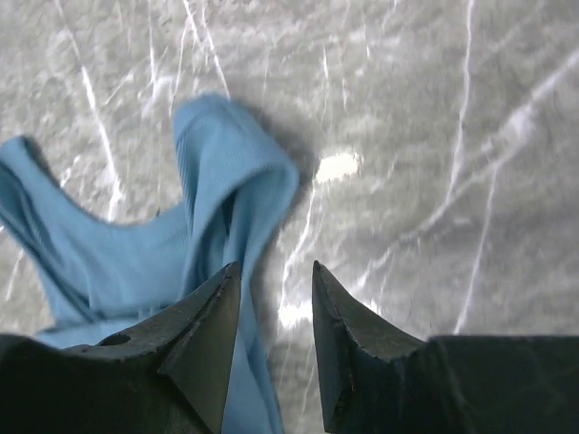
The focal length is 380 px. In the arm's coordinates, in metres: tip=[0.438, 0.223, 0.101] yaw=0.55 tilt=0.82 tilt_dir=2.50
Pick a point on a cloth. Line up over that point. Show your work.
Cloth: at (110, 276)
Going straight down, the gripper lands at: (333, 239)
Offset right in the image ≈ -0.178 m
Offset up in the image ≈ -0.039 m
Image right, in the arm's axes = (cos(yaw), sin(yaw)) = (cos(0.55), sin(0.55)) = (0.853, 0.523)
Image up, in the arm's axes = (-sin(yaw), cos(yaw)) = (-0.523, 0.853)
Move = offset right × image right + offset up × image up = -0.178 × (0.853, 0.523) + (-0.039) × (-0.523, 0.853) = (-0.131, -0.126) m
New position = tip + move = (0.438, 0.223) + (-0.131, -0.126) = (0.307, 0.097) m
Length of the move = √((-0.131)² + (-0.126)²) = 0.182 m
Already lined up (within 0.02 m)? 0.182 ≥ 0.02, so no
